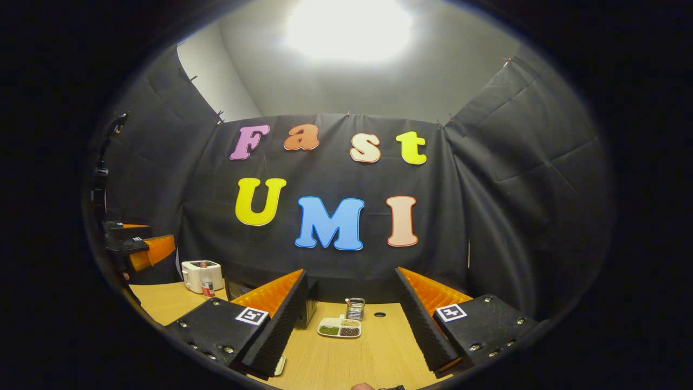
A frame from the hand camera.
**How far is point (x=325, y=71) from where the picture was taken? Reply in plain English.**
Maybe 1873 mm.

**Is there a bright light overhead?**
Yes, there is.

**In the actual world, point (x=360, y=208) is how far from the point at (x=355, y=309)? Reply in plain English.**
I get 570 mm.

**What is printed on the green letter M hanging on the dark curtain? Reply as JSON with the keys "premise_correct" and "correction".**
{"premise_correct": false, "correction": "The letter M is blue, not green, and nothing is visibly printed on it."}

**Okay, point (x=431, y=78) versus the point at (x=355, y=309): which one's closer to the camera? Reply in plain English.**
Going with the point at (x=355, y=309).

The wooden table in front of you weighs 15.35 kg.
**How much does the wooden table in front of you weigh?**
The wooden table weighs 15.35 kg.

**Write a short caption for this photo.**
Gripper facing colourful letters on a dark curtain

